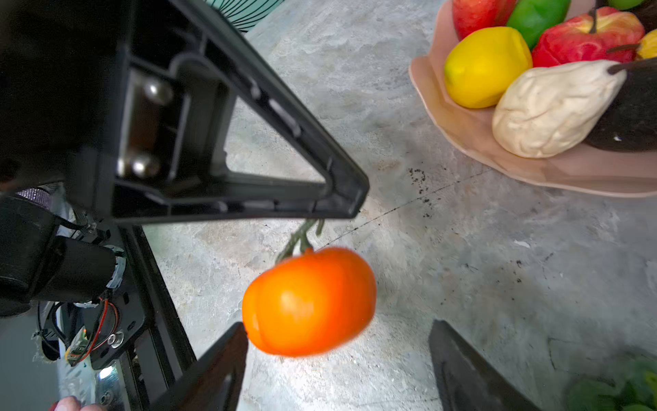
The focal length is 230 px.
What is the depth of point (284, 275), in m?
0.072
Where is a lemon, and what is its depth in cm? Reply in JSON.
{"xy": [486, 67], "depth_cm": 19.9}
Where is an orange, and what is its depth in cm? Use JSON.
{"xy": [308, 302], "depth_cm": 6.7}
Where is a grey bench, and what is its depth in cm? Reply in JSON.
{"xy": [462, 266], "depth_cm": 20.4}
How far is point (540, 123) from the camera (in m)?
0.173
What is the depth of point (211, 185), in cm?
8.2
